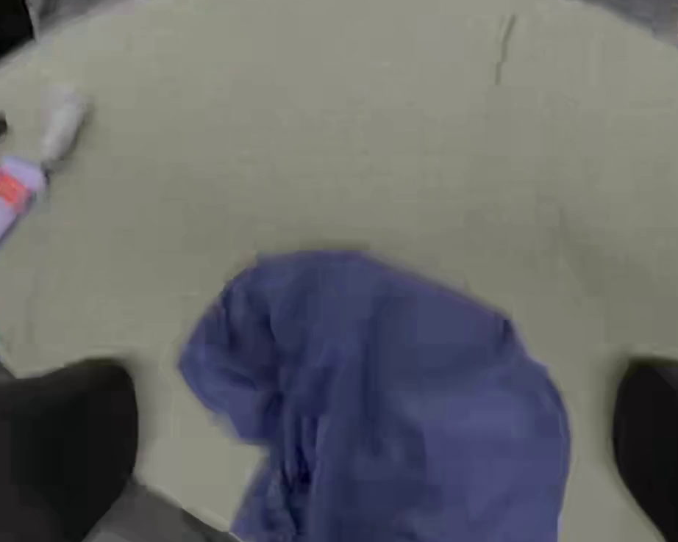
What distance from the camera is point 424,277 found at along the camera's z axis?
1.291ft

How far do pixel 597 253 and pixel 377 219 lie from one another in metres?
0.265

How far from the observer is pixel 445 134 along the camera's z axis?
506 millimetres

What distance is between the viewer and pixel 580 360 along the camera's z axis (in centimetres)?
36.2

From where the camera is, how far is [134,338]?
1.083 feet

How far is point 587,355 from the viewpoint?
36.5cm

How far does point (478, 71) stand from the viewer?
0.600 meters

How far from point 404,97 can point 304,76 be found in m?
0.146

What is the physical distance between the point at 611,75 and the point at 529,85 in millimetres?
278

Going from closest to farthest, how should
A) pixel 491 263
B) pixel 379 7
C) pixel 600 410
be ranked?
1. pixel 600 410
2. pixel 491 263
3. pixel 379 7

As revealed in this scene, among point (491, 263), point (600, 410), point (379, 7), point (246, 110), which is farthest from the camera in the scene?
point (379, 7)

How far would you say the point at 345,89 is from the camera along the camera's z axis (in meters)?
0.533

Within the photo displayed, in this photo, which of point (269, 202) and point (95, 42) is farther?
point (95, 42)

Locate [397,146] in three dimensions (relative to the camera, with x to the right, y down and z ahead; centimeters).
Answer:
(7.1, -14.9, 48.6)

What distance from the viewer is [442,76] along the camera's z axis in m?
0.580

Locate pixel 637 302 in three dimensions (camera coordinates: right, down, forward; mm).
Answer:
(332, 56, 400)

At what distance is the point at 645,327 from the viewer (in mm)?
383

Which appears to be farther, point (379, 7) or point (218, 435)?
point (379, 7)

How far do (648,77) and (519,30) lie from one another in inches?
13.62

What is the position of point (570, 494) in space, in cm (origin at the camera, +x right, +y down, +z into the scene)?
(18.4, 20.3, 29.5)

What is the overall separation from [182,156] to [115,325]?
207mm

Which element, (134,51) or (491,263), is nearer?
(491,263)

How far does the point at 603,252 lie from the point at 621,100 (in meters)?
0.415
